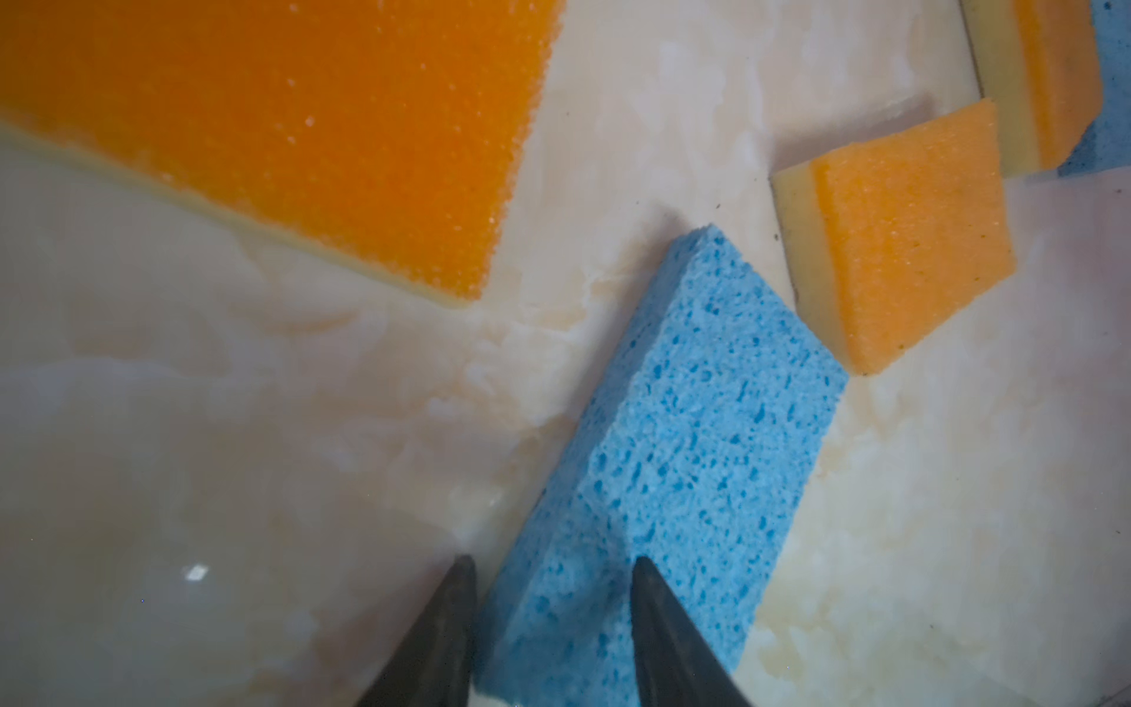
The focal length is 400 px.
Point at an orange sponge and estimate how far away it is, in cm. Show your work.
Location: (893, 210)
Edges: (873, 140), (935, 327)
Apparent span = √((935 - 873)² + (327 - 140)²) = 197 px
Physical span ≈ 6.9 cm
Distance = focal length · physical span / apparent span = 400 · 6.9 / 197 = 14.0 cm
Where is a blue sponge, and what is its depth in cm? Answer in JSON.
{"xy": [677, 482], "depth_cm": 10.2}
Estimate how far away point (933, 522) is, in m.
0.19
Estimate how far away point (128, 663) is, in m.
0.07
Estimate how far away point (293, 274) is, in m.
0.08
